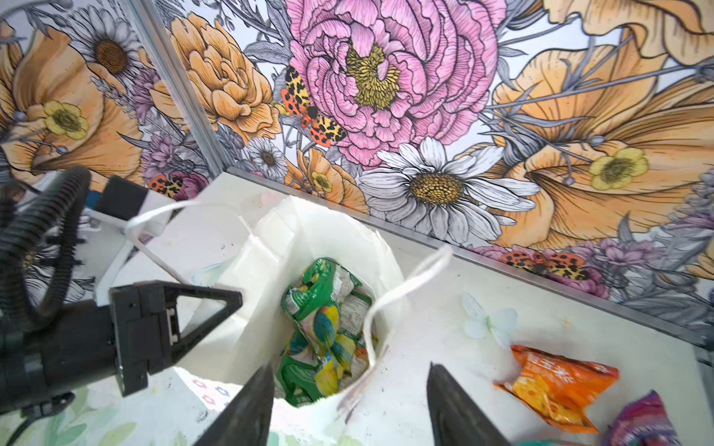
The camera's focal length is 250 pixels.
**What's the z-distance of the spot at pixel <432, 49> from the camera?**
approximately 349mm

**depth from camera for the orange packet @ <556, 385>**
approximately 358mm

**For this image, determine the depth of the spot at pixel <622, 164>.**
approximately 344mm

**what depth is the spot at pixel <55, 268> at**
approximately 162mm

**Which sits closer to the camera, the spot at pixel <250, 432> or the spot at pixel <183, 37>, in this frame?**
the spot at pixel <250, 432>

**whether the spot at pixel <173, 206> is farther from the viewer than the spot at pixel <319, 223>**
no

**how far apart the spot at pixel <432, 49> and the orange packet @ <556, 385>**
approximately 481mm

